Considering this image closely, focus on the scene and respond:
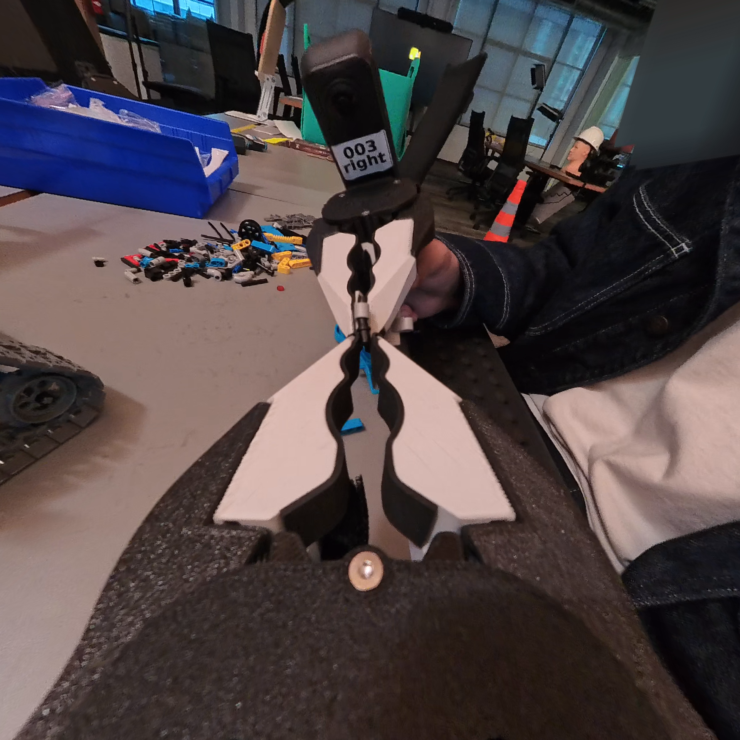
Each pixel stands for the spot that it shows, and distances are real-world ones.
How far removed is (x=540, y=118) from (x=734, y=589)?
6.836m

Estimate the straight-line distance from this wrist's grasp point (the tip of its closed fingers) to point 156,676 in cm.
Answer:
12.8

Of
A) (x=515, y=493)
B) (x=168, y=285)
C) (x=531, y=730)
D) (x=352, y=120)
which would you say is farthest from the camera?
(x=168, y=285)

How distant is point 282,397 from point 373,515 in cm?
13.3

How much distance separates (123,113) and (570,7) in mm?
7350

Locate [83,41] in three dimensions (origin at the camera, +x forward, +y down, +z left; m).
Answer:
(1.065, -1.127, 0.981)

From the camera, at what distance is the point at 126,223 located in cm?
41.2

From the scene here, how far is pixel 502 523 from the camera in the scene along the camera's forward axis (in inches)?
2.48

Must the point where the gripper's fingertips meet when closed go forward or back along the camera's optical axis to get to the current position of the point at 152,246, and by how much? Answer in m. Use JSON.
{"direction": "forward", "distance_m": 0.222}

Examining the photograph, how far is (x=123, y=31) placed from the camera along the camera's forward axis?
3.168 m

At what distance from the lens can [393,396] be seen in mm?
101

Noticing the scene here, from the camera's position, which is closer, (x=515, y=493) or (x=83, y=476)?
(x=515, y=493)

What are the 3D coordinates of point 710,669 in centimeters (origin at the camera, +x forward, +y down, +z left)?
(17.6, 17.0, -19.3)

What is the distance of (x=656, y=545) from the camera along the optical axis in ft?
0.629

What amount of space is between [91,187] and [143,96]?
14.405 feet

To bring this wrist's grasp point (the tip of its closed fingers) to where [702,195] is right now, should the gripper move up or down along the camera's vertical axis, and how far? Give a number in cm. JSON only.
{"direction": "up", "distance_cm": 11.9}

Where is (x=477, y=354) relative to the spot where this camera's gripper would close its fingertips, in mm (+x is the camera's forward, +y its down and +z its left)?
(167, -1, -111)

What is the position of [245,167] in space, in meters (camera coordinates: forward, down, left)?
(0.747, -0.488, 0.299)

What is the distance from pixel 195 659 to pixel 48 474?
0.680ft

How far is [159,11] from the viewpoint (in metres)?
4.081

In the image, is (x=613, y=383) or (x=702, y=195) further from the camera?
(x=613, y=383)

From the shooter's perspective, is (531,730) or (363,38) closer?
(531,730)

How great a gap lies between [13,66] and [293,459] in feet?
1.770

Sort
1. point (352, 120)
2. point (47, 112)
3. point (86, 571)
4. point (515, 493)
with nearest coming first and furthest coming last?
point (515, 493), point (86, 571), point (352, 120), point (47, 112)

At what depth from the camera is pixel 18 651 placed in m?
0.126

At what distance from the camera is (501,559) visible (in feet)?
0.186

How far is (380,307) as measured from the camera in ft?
0.546
